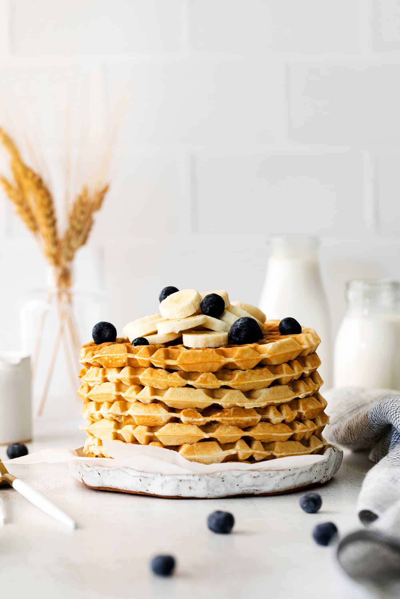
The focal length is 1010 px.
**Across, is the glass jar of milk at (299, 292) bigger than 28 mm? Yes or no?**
Yes.

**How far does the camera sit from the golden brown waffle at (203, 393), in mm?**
Its depth is about 613 mm.

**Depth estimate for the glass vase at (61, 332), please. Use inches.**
Approximately 36.8 in.

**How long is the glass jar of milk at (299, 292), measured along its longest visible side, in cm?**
Roughly 14.3 cm at its longest.

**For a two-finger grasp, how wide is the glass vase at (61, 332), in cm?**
Roughly 6.7 cm.

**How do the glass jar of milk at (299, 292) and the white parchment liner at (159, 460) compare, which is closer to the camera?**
That would be the white parchment liner.

